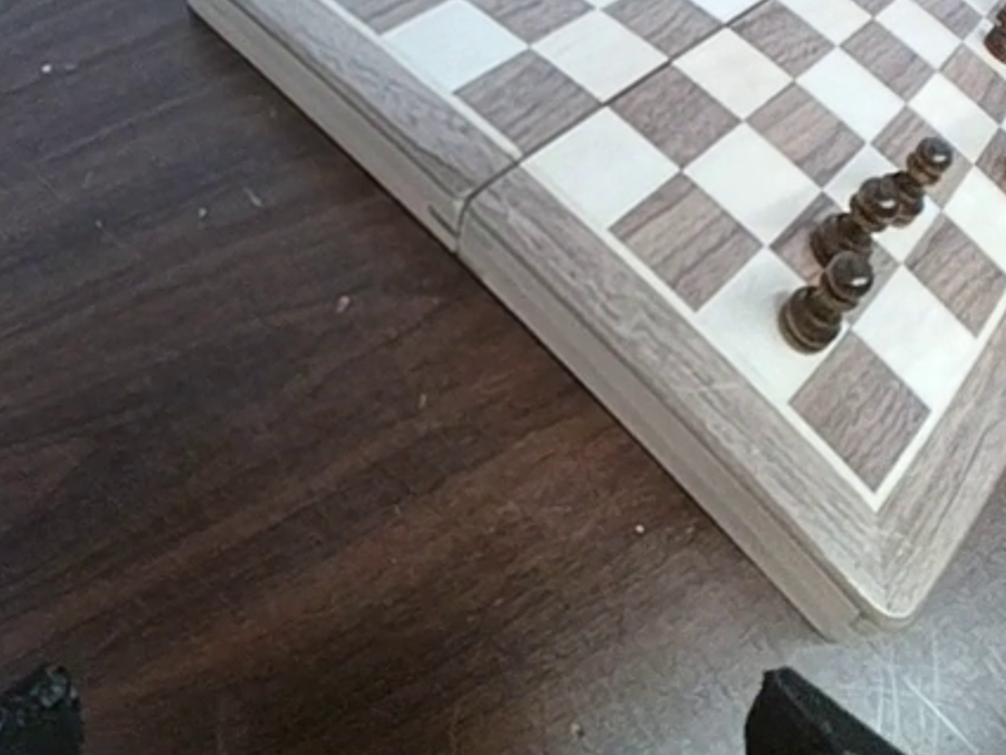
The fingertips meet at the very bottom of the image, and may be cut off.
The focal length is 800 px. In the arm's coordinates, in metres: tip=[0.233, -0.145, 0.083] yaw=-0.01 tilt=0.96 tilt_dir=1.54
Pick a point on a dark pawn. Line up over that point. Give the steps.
Dark pawn: at (810, 318)
Spot straight below the gripper: (407, 732)
Gap right in the picture ≈ 0.092 m
Gap up in the picture ≈ 0.084 m
Picture right, in the arm's axes = (cos(yaw), sin(yaw)) = (cos(-0.01), sin(-0.01)) = (1.000, -0.010)
Picture up, in the arm's axes = (-sin(yaw), cos(yaw)) = (0.010, 1.000)
Move = gap right × picture right + gap up × picture up = 0.092 × (1.000, -0.010) + 0.084 × (0.010, 1.000) = (0.093, 0.083) m
Goal = tip + move = (0.233, -0.145) + (0.093, 0.083) = (0.326, -0.062) m
Distance to move = √(0.093² + 0.083²) = 0.125 m
Lined up before the move (within 0.02 m)? 0.125 ≥ 0.02, so no
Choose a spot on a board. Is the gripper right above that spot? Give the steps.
Board: at (621, 29)
Spot straight below the gripper: (407, 732)
Gap right in the picture ≈ 0.062 m
Gap up in the picture ≈ 0.187 m
Picture right, in the arm's axes = (cos(yaw), sin(yaw)) = (cos(-0.01), sin(-0.01)) = (1.000, -0.010)
Picture up, in the arm's axes = (-sin(yaw), cos(yaw)) = (0.010, 1.000)
Move = gap right × picture right + gap up × picture up = 0.062 × (1.000, -0.010) + 0.187 × (0.010, 1.000) = (0.064, 0.186) m
Goal = tip + move = (0.233, -0.145) + (0.064, 0.186) = (0.297, 0.041) m
Distance to move = √(0.064² + 0.186²) = 0.197 m
Lined up (within 0.02 m)? 0.197 ≥ 0.02, so no
